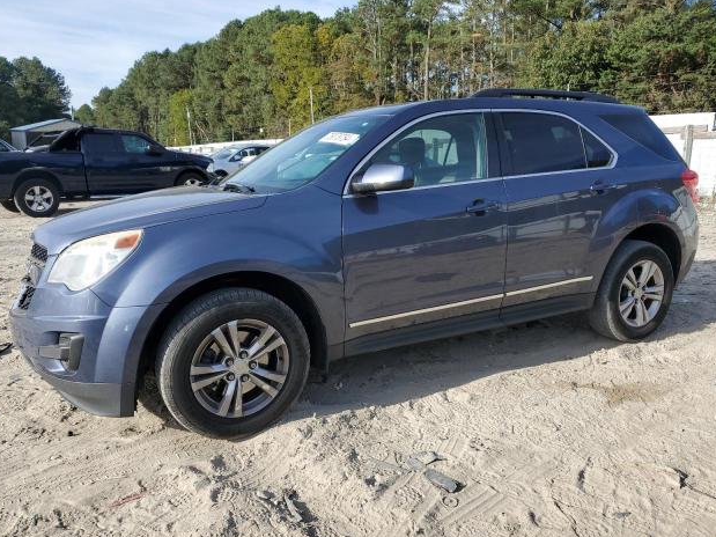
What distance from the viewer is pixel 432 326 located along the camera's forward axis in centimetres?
374

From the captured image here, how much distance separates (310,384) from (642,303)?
8.55ft

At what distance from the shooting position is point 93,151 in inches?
487

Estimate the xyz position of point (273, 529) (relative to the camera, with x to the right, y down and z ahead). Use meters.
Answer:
(-0.35, 1.07, 2.47)

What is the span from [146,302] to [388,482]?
143 centimetres

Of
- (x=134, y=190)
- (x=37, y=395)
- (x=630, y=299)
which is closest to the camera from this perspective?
(x=37, y=395)

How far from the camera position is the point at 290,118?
77435mm

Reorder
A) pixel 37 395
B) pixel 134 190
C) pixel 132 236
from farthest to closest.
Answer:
pixel 134 190 → pixel 37 395 → pixel 132 236

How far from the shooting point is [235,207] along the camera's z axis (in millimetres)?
3223

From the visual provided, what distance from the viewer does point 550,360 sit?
14.1 feet

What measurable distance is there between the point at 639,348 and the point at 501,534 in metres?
2.60

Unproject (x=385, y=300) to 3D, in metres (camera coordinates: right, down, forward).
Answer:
(0.16, 0.18, 3.49)

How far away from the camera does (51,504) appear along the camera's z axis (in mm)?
2677

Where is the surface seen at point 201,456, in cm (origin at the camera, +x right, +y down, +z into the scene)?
(-80, 96, 306)

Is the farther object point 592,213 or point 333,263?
point 592,213

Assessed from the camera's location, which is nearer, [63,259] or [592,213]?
[63,259]

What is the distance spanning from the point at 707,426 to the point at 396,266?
6.35 ft

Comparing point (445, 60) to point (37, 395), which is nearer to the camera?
point (37, 395)

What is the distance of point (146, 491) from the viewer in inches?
109

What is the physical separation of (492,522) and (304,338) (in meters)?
1.33

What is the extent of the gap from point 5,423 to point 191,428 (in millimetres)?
1196

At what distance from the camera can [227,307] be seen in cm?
306

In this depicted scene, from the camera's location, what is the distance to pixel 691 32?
40.3 metres
